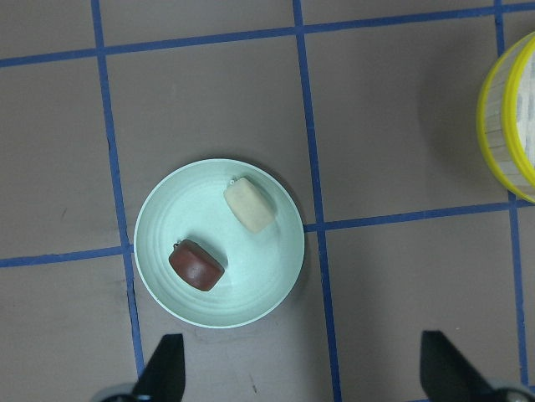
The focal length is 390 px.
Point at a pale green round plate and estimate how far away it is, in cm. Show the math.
Pixel: (186, 207)
Edge pixels: (134, 243), (303, 243)
Apparent span = 303 - 134 = 169 px
Real span ≈ 20.0 cm
Depth = focal length · real span / apparent span = 390 · 20.0 / 169 = 46.2 cm
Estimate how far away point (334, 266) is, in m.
0.485
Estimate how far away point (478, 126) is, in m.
0.475
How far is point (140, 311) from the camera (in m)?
0.485
